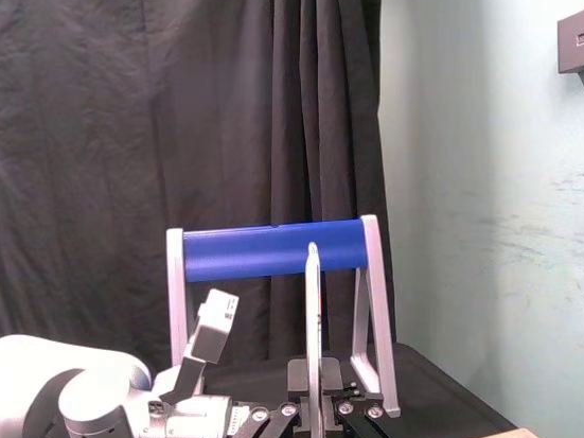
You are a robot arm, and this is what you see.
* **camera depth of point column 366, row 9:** 41.0 inches
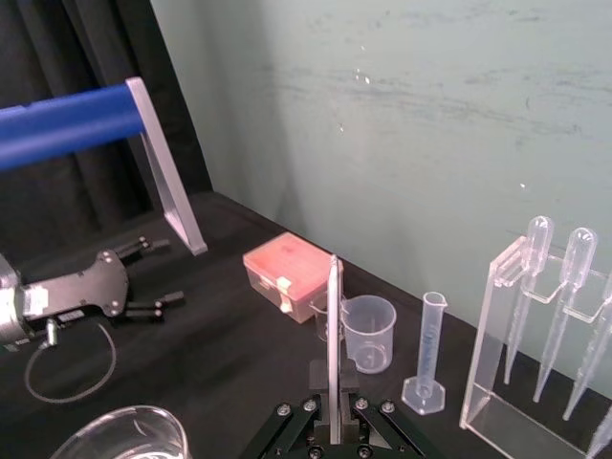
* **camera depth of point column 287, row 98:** 37.9 inches
